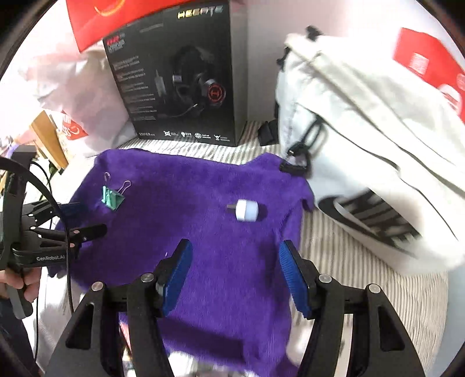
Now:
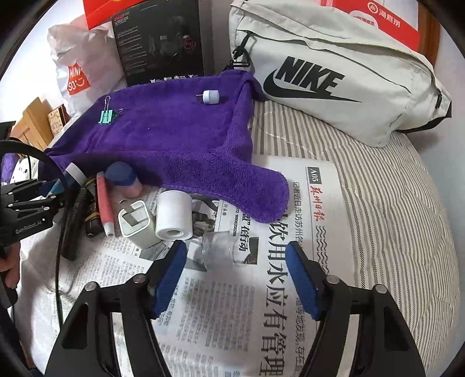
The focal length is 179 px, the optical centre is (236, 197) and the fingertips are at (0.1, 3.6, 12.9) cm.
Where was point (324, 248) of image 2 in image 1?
out of view
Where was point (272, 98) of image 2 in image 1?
[325, 214]
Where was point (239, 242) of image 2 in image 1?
out of view
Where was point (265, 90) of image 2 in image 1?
[319, 206]
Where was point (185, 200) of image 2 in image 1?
out of view
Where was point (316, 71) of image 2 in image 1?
[392, 217]
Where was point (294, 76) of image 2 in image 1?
[363, 212]
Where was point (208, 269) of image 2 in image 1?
out of view
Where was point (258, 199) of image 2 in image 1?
out of view
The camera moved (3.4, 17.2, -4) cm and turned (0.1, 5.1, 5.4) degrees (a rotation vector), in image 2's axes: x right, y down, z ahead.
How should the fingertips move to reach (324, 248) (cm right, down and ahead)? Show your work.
In image 1: out of view, so can't triangulate
Depth by eye ≈ 12.7 cm
Right of the camera ≈ 7.0 cm
Down from the camera ≈ 4.1 cm
Offset = (right, down, depth) - fingertips = (7.0, 4.1, 12.7) - (0.1, 3.6, 12.9) = (6.9, 0.5, -0.2) cm
Between the fingers? no
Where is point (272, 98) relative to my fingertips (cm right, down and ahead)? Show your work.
In image 1: (325, 214)
Lens distortion: too large to triangulate
Depth by eye ≈ 25.5 cm
Right of the camera ≈ 5.8 cm
Down from the camera ≈ -16.1 cm
Offset = (right, down, depth) - fingertips = (5.8, -16.1, 25.5) - (0.1, 3.6, 12.9) = (5.7, -19.7, 12.6) cm
Between the fingers? no
